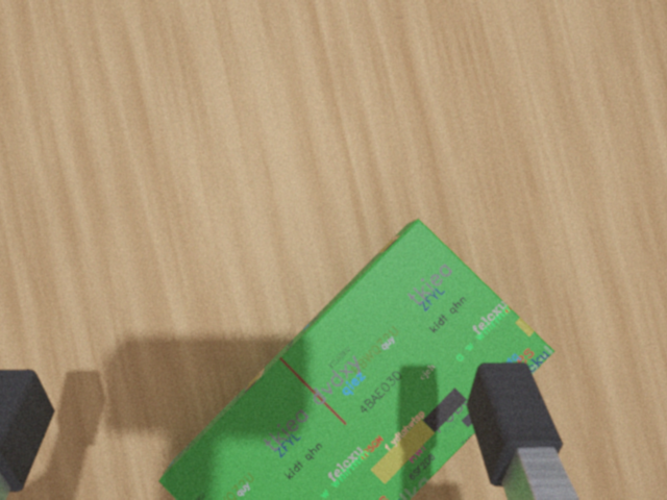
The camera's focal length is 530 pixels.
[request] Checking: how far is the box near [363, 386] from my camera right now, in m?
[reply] Approx. 0.178 metres.
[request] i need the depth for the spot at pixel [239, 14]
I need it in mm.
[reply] Approx. 203 millimetres.
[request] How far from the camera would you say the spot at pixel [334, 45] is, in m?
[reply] Approx. 0.205 metres.
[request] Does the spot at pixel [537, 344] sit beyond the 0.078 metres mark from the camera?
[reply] Yep.
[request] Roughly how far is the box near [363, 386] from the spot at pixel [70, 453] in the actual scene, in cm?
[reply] Approx. 11.4 centimetres.
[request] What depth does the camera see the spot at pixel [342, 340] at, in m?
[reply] Approx. 0.179 metres.
